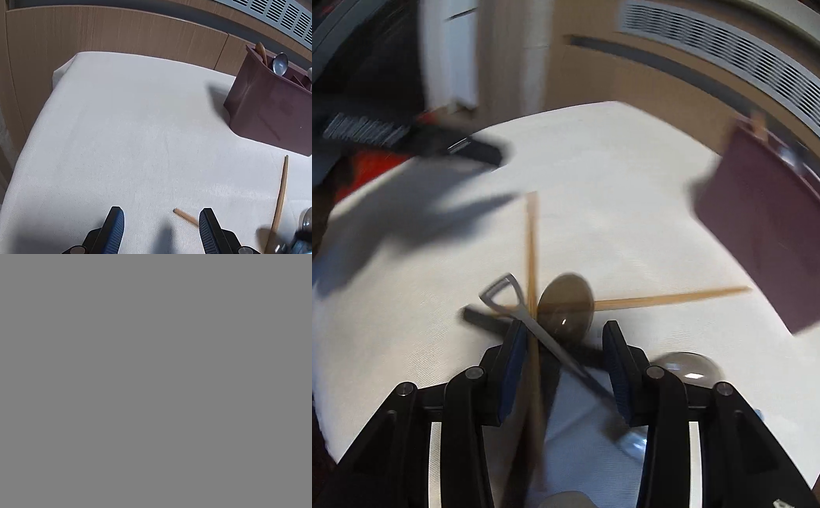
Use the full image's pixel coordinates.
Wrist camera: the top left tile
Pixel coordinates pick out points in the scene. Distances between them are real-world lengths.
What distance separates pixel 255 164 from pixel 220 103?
0.395 feet

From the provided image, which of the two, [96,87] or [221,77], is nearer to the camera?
[96,87]

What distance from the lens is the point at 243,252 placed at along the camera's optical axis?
0.063m

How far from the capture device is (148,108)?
0.865 feet

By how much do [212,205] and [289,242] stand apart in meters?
0.103

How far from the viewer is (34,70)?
380 mm

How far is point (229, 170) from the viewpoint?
0.712 ft

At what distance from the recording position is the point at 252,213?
18.0 centimetres

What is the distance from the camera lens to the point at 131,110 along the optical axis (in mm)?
255

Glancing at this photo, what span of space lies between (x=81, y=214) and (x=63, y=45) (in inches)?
13.18

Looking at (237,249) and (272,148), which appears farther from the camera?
(272,148)

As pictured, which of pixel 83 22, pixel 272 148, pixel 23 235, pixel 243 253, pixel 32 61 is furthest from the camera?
pixel 32 61

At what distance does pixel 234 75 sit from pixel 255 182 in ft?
0.896

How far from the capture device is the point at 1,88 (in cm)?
39.4

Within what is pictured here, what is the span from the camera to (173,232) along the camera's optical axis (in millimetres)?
152

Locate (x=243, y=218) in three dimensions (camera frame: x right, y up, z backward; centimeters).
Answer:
(8.6, -8.8, -17.4)

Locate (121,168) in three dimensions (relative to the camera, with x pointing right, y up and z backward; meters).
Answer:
(-0.033, -0.039, -0.188)
